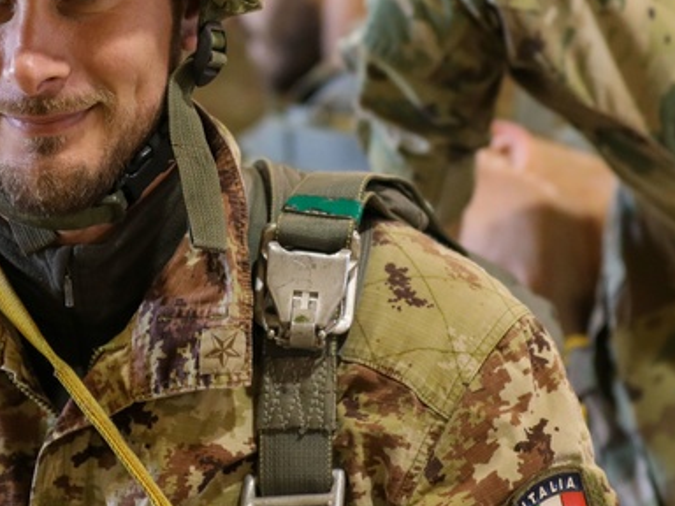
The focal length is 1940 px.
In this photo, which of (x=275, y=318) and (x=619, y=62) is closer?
(x=275, y=318)

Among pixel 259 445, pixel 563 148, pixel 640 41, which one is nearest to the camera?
pixel 259 445

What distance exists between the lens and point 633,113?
1860 mm

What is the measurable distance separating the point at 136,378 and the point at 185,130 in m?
0.19

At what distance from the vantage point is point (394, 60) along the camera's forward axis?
1943 millimetres

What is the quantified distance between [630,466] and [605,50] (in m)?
0.48

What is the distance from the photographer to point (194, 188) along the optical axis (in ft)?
4.79

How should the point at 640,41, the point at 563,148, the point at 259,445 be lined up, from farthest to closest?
1. the point at 563,148
2. the point at 640,41
3. the point at 259,445

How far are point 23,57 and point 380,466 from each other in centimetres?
40

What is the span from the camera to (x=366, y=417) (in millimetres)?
1442

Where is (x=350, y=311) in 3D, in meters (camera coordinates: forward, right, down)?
(1.42, 0.01, 0.04)

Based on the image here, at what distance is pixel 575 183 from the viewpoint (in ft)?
7.32

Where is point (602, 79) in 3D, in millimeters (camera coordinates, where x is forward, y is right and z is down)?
(1849, 251, -165)

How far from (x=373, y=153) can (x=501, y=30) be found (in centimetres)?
26

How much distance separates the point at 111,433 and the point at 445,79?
0.66 meters

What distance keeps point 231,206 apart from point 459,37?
19.3 inches

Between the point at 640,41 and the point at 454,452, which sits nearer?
the point at 454,452

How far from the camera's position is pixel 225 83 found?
140 inches

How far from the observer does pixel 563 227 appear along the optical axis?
7.21 feet

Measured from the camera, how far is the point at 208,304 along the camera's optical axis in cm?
145

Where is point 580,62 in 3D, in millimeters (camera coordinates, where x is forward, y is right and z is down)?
(1847, 231, -182)

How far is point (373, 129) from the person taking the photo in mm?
2072
